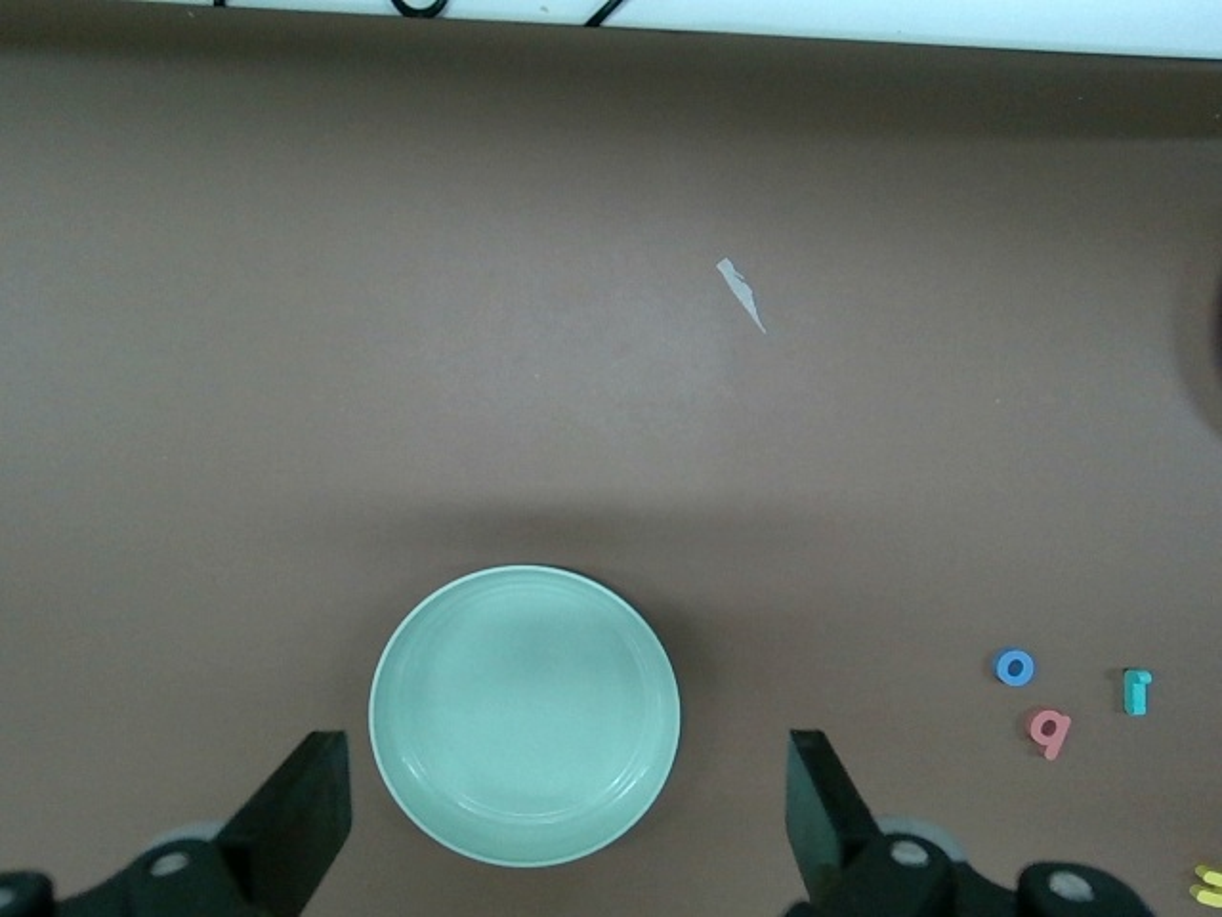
Prompt: Check whether the width of the green plate is under 10in. Answer yes or no.
Response: Yes.

